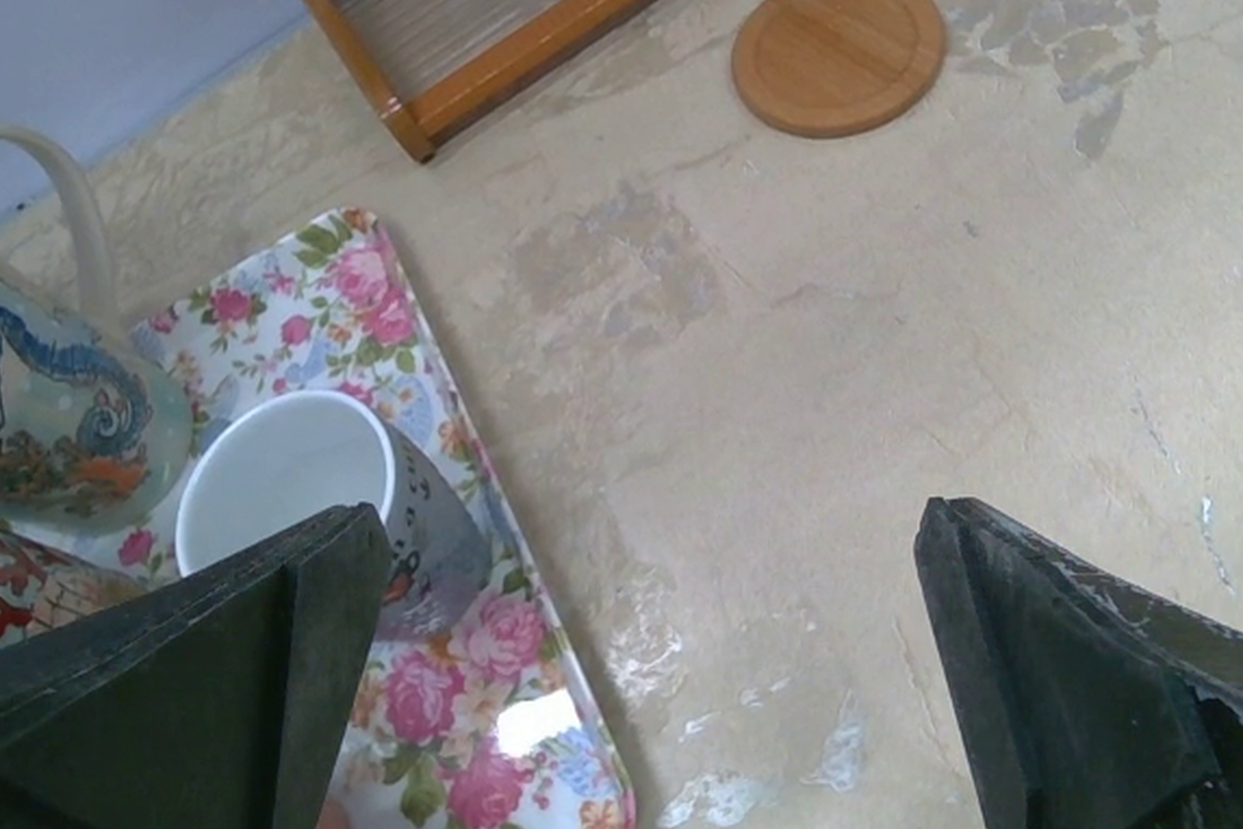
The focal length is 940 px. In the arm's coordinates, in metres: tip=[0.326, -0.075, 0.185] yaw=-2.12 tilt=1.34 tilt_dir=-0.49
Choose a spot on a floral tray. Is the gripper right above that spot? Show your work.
Floral tray: pixel (482, 782)
Going straight down, the gripper lands at: (813, 699)
Gap right in the picture: about -0.109 m
Gap up in the picture: about -0.022 m
Picture right, in the arm's axes = (cos(yaw), sin(yaw)) = (cos(-2.12), sin(-2.12)) = (-0.522, -0.853)
Picture up, in the arm's axes = (-sin(yaw), cos(yaw)) = (0.853, -0.522)
Move = gap right * picture right + gap up * picture up = -0.109 * (-0.522, -0.853) + (-0.022) * (0.853, -0.522) = (0.038, 0.104) m
New position = tip + move = (0.326, -0.075) + (0.038, 0.104) = (0.364, 0.029) m
Length of the move = sqrt(0.038^2 + 0.104^2) = 0.111 m
Lined up (within 0.02 m)? 0.111 >= 0.02, so no
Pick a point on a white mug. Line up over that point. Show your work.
White mug: pixel (309, 454)
Going straight down, the gripper lands at: (813, 699)
Gap right in the picture: about -0.141 m
Gap up in the picture: about 0.066 m
Picture right, in the arm's axes = (cos(yaw), sin(yaw)) = (cos(-2.12), sin(-2.12)) = (-0.522, -0.853)
Picture up, in the arm's axes = (-sin(yaw), cos(yaw)) = (0.853, -0.522)
Move = gap right * picture right + gap up * picture up = -0.141 * (-0.522, -0.853) + 0.066 * (0.853, -0.522) = (0.130, 0.086) m
New position = tip + move = (0.326, -0.075) + (0.130, 0.086) = (0.456, 0.011) m
Length of the move = sqrt(0.130^2 + 0.086^2) = 0.156 m
Lined up before moving (within 0.02 m)? 0.156 >= 0.02, so no
